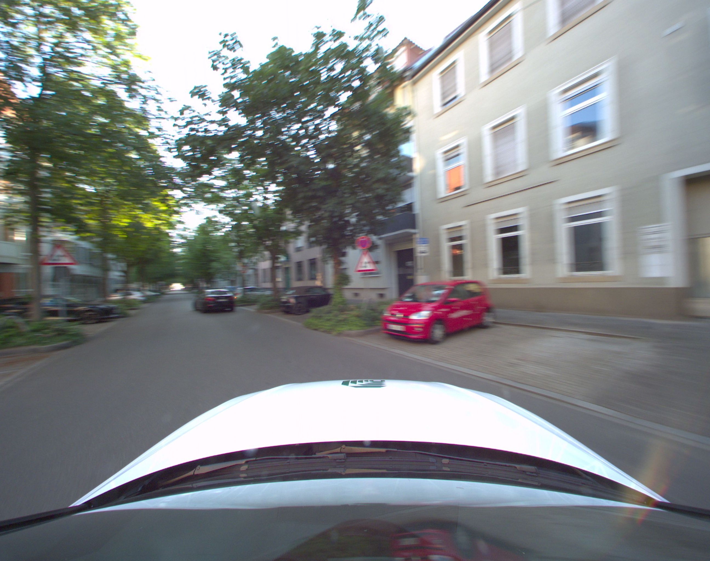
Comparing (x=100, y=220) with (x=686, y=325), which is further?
(x=100, y=220)

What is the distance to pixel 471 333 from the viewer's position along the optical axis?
7.22 metres

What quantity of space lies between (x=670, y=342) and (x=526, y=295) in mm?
4639

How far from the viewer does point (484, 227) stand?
11202 mm

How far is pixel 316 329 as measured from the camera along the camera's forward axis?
929cm

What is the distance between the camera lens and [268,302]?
51.6ft

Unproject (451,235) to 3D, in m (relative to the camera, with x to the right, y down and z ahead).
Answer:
(4.37, -2.05, 12.68)

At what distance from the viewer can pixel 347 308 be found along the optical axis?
9.17 metres

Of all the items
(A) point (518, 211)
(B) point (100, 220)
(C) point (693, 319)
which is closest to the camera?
(C) point (693, 319)

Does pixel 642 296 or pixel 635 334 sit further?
pixel 642 296

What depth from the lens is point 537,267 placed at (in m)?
9.60

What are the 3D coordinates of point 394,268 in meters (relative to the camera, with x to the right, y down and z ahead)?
(2.15, -0.66, 16.60)

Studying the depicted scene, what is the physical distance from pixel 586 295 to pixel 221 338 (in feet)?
37.5

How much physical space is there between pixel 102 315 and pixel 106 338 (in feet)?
22.4

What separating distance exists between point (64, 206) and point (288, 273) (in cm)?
2111

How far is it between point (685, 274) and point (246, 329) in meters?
14.3

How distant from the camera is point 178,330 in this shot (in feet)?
33.4

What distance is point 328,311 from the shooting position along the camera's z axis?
30.0ft

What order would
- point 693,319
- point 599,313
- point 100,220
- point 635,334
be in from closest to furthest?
point 635,334 < point 693,319 < point 599,313 < point 100,220

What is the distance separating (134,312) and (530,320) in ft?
84.9

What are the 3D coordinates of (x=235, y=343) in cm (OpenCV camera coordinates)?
(-336, 172, 719)

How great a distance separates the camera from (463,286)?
289 inches

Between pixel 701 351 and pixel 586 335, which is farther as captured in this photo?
pixel 586 335
